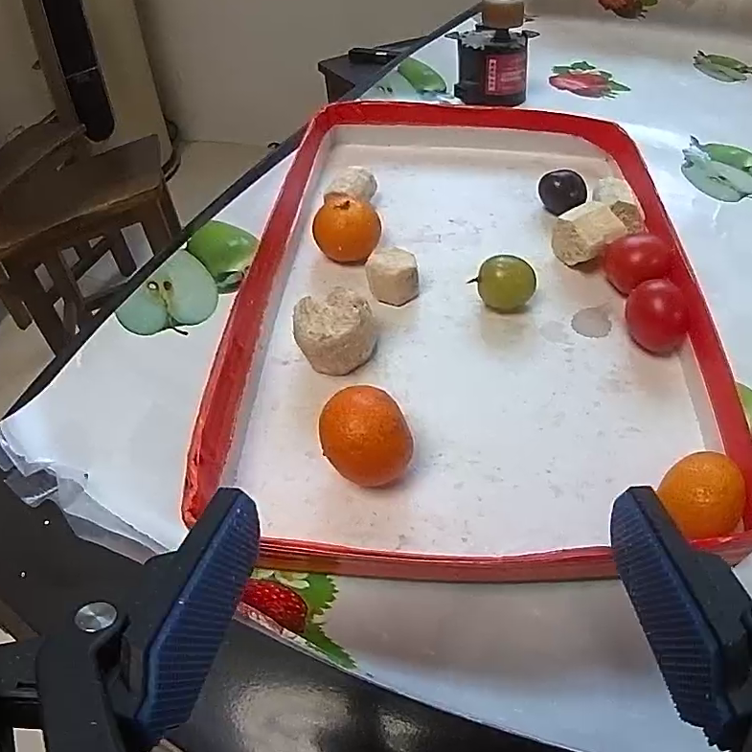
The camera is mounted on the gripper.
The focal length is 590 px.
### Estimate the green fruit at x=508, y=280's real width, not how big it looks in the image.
around 2.7 cm

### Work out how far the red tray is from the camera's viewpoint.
around 24.2 cm

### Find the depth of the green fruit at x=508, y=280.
around 27.0 cm

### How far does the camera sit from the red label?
around 43.0 cm

